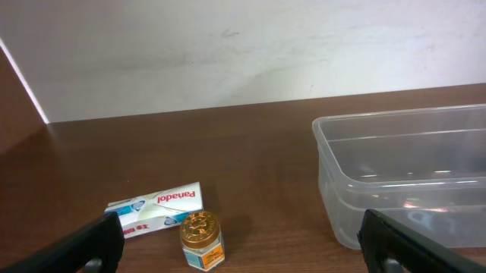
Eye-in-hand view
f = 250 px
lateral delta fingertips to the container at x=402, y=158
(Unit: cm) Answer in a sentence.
The sideways correction needed to align the end effector with the container at x=402, y=158 is 21.1cm to the right.
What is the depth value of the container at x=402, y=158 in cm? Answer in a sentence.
The container at x=402, y=158 sits 32.4cm from the camera.
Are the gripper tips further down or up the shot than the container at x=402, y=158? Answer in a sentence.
In the shot, the gripper tips appear further down.
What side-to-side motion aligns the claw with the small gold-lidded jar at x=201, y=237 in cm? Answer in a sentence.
The lateral shift required before the jaws line up with the small gold-lidded jar at x=201, y=237 is 4.0cm to the left.
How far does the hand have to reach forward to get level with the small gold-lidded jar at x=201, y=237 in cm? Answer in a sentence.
Along where the gripper points, the separation between its tips and the small gold-lidded jar at x=201, y=237 is 9.7cm.
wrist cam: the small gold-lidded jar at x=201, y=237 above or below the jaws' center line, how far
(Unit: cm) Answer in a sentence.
For the arm to point straight at the small gold-lidded jar at x=201, y=237, its up/down shift in the gripper's own frame is 11.7cm down.
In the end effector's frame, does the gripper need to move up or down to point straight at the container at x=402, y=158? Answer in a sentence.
In the gripper frame, pointing straight at the container at x=402, y=158 requires the gripper to move down.
